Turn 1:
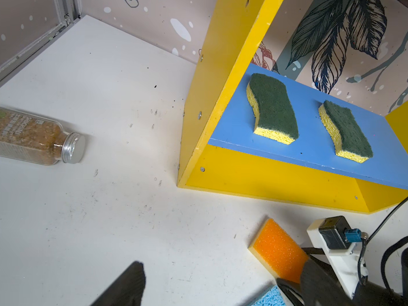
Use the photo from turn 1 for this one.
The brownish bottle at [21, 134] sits 31.0 centimeters from the gripper's fingertips.
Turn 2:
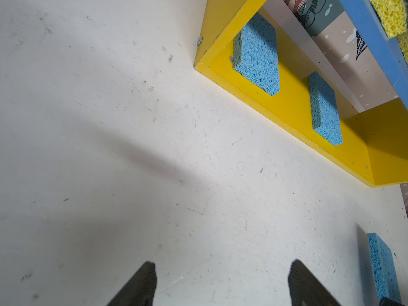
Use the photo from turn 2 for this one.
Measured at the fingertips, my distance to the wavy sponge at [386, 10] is 24.1 centimeters.
